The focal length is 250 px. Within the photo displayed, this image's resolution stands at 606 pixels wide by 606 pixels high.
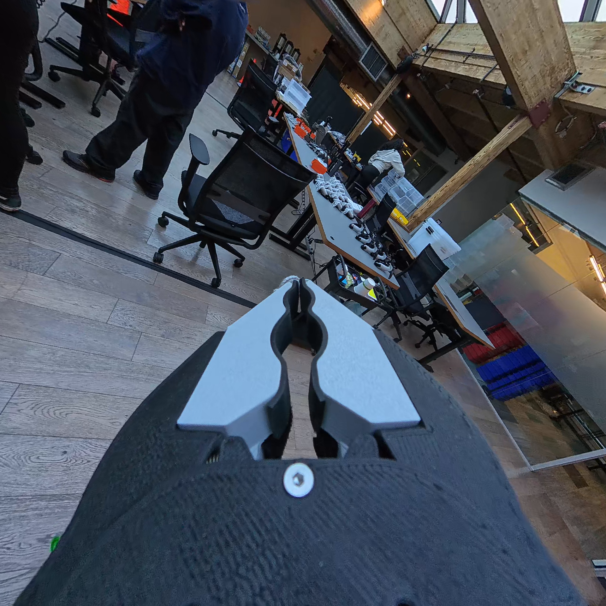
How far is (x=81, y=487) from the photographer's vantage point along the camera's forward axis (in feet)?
2.782

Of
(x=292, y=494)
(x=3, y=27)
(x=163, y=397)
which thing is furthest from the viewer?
(x=3, y=27)

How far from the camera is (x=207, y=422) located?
0.212 feet

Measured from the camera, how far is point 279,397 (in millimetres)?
71

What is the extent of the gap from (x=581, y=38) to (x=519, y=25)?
1459 millimetres

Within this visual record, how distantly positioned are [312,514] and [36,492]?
1.235 metres

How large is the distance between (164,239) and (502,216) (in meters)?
5.774

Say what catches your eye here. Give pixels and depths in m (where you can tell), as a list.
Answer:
- black office chair (243, 197): 1.451 m
- white string (289, 279)
- glass wall (540, 311)
- black strip (131, 258): 1.508 m

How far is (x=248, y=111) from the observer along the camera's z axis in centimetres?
329.2

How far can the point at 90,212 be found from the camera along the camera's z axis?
152.8 cm

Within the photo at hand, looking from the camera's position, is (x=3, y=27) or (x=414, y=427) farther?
(x=3, y=27)

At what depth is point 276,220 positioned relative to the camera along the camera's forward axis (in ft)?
10.277

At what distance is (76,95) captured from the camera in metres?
2.142

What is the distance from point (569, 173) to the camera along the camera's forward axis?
4126 mm

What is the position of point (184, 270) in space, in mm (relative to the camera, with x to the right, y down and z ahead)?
(-796, -217, 1708)

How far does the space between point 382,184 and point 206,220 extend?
4.442 m

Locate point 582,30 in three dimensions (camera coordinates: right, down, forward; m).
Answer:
(3.824, -3.729, 3.478)

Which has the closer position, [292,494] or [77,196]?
[292,494]
